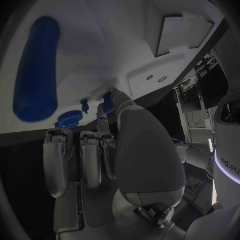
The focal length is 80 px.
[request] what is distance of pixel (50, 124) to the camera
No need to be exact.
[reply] approximately 6 inches
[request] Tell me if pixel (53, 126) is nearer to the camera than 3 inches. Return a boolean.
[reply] false
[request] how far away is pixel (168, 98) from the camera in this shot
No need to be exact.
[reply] approximately 49 inches
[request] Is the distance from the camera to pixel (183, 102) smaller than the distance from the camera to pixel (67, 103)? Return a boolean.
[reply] false
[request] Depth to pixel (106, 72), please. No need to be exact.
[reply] approximately 4 inches
